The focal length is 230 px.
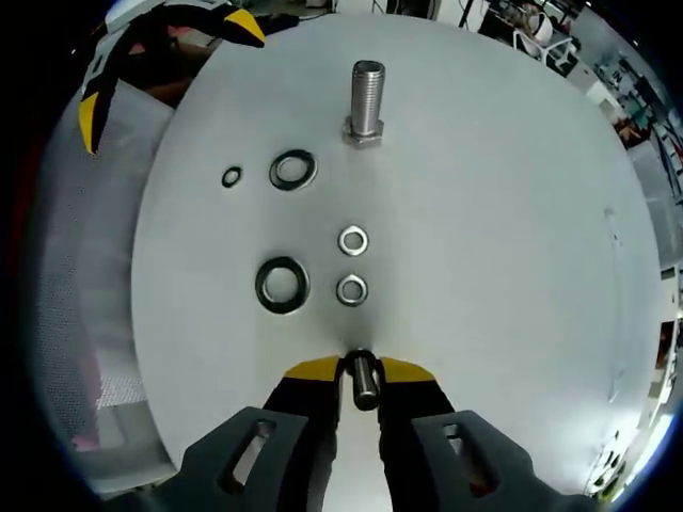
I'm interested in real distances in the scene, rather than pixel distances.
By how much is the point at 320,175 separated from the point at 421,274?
94 millimetres

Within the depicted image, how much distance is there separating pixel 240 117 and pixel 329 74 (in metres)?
0.100

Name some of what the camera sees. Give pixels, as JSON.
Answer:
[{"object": "small bolt", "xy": [363, 385]}]

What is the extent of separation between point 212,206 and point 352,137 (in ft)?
0.377

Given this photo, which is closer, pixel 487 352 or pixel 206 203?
pixel 487 352

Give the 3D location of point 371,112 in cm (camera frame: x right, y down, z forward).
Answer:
(1.4, -9.5, 12.2)

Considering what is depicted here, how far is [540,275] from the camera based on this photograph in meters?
0.135

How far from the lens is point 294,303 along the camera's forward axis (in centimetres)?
13.0

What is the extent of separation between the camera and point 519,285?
0.133m

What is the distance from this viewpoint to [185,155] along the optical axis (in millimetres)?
156

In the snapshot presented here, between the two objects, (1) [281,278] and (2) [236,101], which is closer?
(1) [281,278]

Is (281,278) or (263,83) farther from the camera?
(263,83)

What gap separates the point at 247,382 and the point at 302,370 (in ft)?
0.224

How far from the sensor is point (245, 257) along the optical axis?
13.7 centimetres

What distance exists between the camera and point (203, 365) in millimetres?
122

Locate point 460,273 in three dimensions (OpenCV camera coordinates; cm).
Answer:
(7.2, 0.9, 13.5)

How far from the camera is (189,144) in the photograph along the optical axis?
0.159 metres

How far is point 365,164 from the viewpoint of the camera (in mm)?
150
